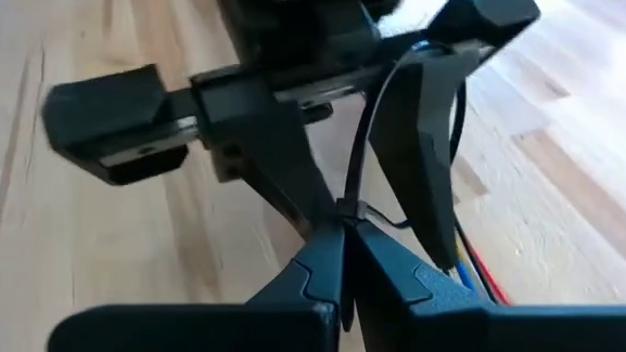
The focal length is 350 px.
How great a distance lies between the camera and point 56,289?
156 mm

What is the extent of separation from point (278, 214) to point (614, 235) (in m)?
0.192

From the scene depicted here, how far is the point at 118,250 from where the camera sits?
0.169 metres

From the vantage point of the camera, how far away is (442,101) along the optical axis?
13.1cm

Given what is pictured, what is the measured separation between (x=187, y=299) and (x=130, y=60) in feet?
0.624

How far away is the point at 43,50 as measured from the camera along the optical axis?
0.257 metres

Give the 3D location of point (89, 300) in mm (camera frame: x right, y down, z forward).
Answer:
(-98, 55, 154)

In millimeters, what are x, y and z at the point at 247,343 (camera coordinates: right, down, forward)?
(-6, 16, 34)

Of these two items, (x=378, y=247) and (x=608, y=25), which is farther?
(x=608, y=25)

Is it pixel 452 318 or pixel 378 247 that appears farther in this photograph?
pixel 378 247

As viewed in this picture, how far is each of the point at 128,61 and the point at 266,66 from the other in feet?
0.607

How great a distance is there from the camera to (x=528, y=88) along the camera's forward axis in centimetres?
27.8

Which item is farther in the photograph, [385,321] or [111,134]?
[111,134]

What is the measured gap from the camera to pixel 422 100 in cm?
12.8

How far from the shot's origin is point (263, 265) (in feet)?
0.560

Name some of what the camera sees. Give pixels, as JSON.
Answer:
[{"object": "thin black ziptie", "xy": [363, 140]}]

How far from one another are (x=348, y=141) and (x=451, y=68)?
0.336ft

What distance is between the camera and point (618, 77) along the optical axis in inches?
11.79
